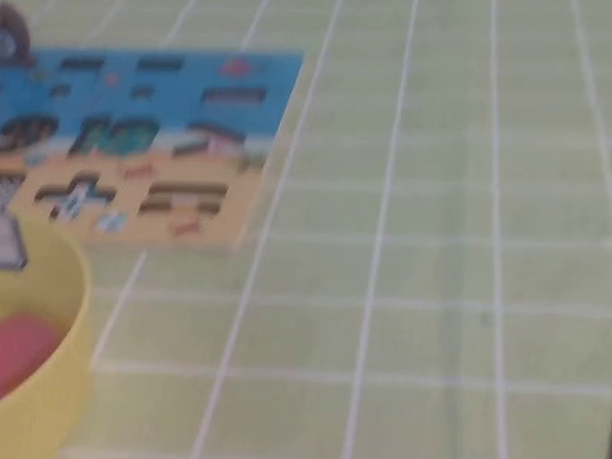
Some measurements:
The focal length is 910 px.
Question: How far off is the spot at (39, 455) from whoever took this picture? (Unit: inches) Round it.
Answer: 11

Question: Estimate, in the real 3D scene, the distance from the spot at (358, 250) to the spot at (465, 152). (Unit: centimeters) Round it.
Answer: 8

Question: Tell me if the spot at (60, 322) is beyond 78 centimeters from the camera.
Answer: nope

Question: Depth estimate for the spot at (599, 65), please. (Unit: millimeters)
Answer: 467

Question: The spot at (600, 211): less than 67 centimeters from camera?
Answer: yep

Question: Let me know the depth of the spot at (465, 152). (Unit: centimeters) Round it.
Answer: 41

